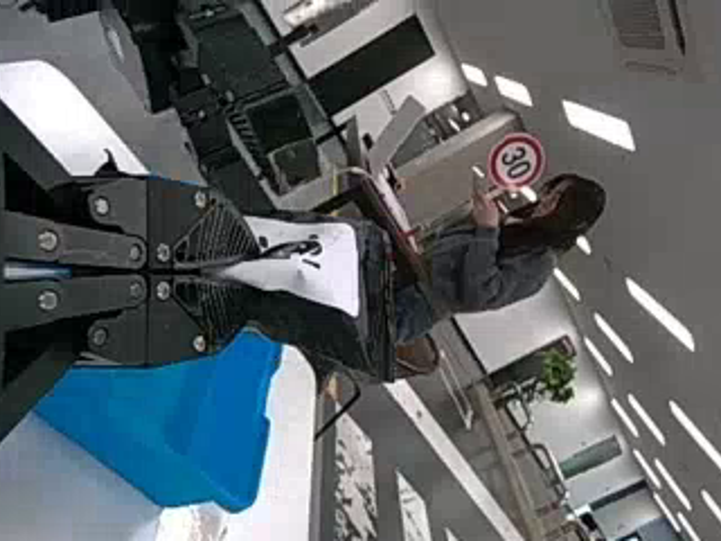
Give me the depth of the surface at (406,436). The surface at (406,436) has a depth from the camera of 3.85 m.
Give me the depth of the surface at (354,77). The surface at (354,77) has a depth from the camera of 6.88 m.
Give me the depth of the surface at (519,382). The surface at (519,382) has a depth from the camera of 8.02 m.
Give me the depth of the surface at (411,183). The surface at (411,183) has a depth from the camera of 6.00 m.
